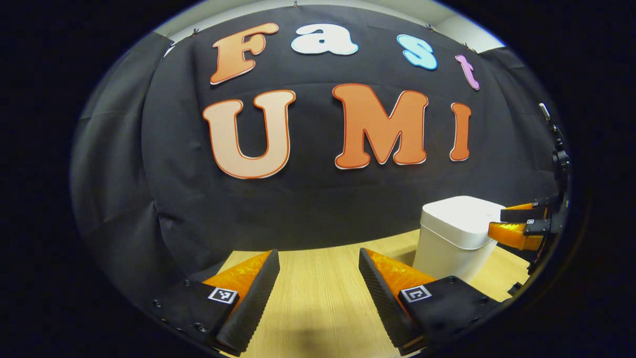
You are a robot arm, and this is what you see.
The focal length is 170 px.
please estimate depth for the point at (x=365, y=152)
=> 51 centimeters.
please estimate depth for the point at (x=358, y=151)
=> 51 centimeters.
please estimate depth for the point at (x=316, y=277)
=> 47 centimeters.
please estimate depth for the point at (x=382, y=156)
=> 52 centimeters.
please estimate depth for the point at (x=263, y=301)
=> 8 centimeters.
